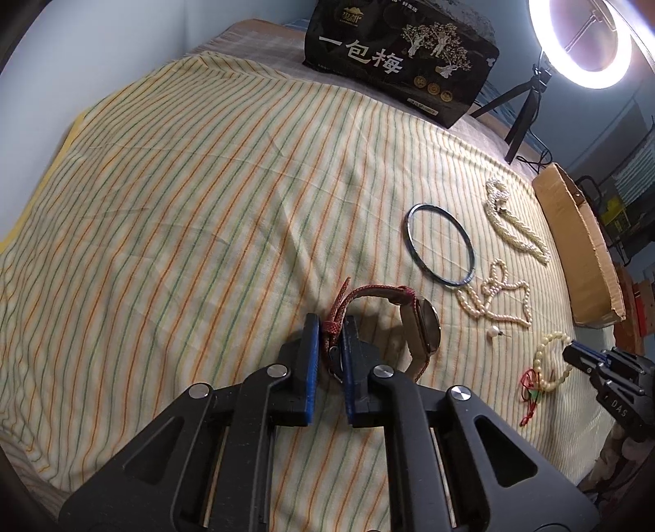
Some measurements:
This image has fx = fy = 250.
How far is pixel (370, 130) from me, looking through this camera (centimeters)?
Answer:
22.1 centimetres
please estimate depth for pixel (447, 422)
Give it in centimeters.
Answer:
5.6 centimetres
Of pixel (425, 244) and pixel (469, 400), which lies nearer to the camera?
Answer:
pixel (469, 400)
How much distance separates the camera from pixel (371, 402) (centimeters)?
Answer:
6.4 centimetres
How far does pixel (181, 153) lie from the point of view of this shot (centimeters)?
Answer:
14.7 centimetres
Could you tell me how far apart pixel (371, 402) and pixel (370, 130) really are (centimeters)?
Answer:
23.0 centimetres
I'd like the distance from the camera to pixel (261, 370). Give it in centimeters.
Answer:
7.3 centimetres
